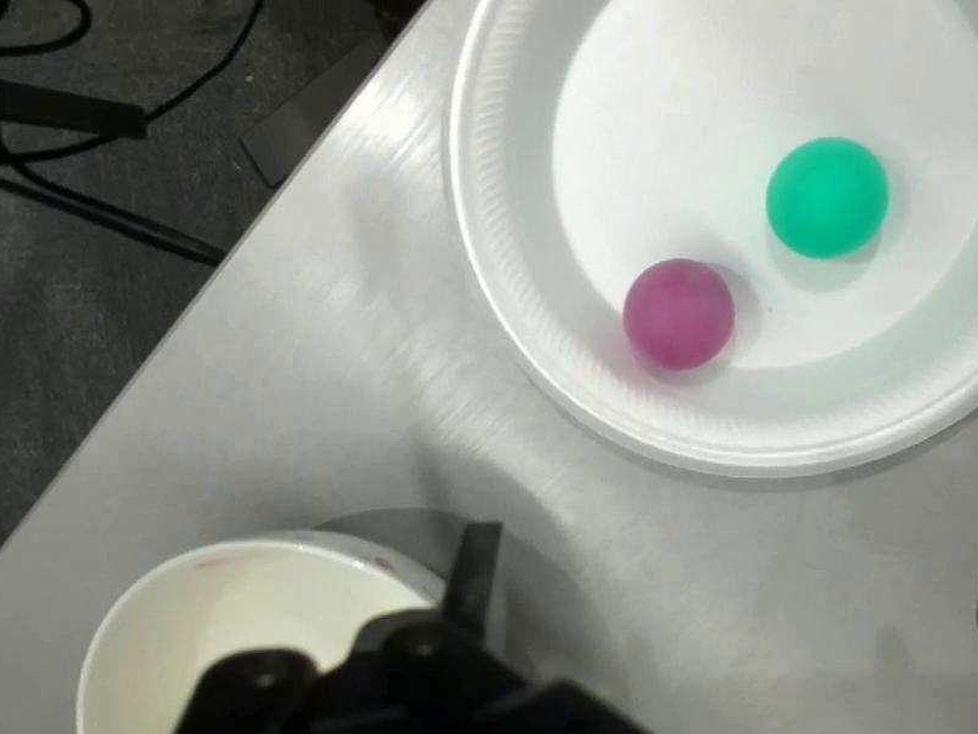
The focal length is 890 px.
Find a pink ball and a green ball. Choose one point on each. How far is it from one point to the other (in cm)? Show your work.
Pink ball: pixel (680, 315), depth: about 31.0 cm
Green ball: pixel (826, 199), depth: about 29.1 cm
Difference in the image plane: about 5.7 cm
Depth difference = 31.0 - 29.1 = 1.9 cm
Straight-line distance = sqrt(difference in the image plane^2 + depth difference^2) = sqrt(5.7^2 + 1.9^2) = 6.0 cm
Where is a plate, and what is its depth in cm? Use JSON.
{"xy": [684, 159], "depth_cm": 32.4}
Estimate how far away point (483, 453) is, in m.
0.369
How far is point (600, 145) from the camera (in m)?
0.328
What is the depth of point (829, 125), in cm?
31.2
